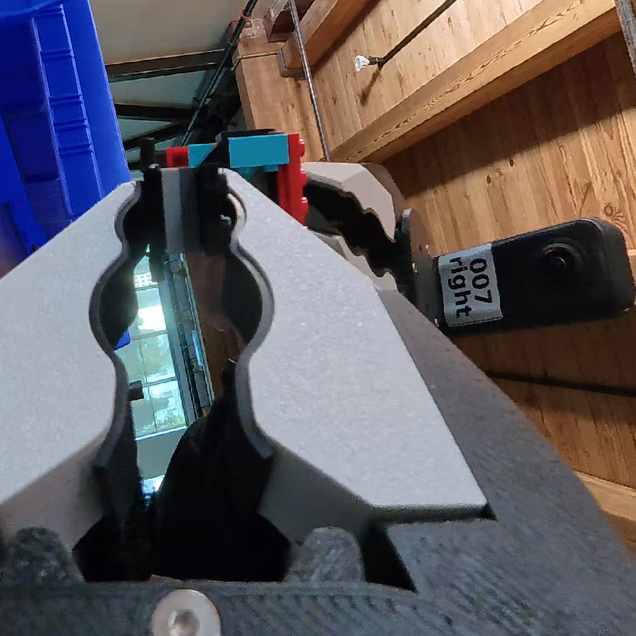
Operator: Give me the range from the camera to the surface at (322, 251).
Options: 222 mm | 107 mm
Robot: 107 mm
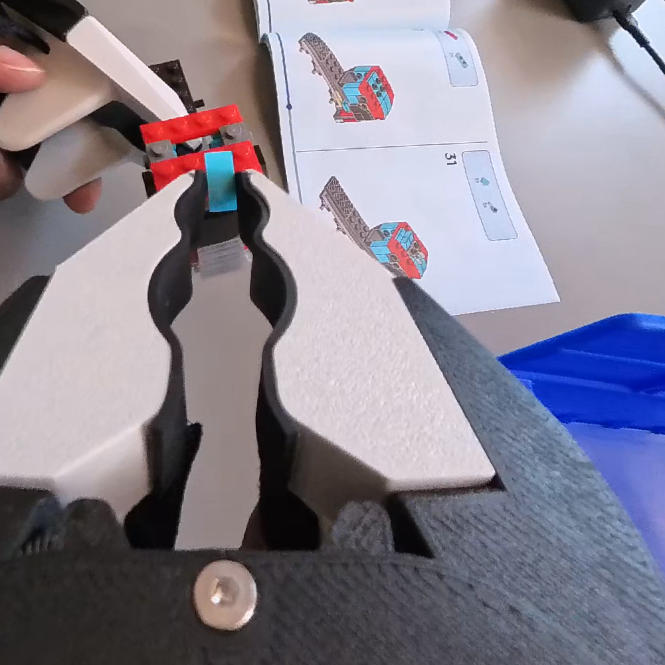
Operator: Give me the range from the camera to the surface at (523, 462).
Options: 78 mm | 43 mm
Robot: 78 mm
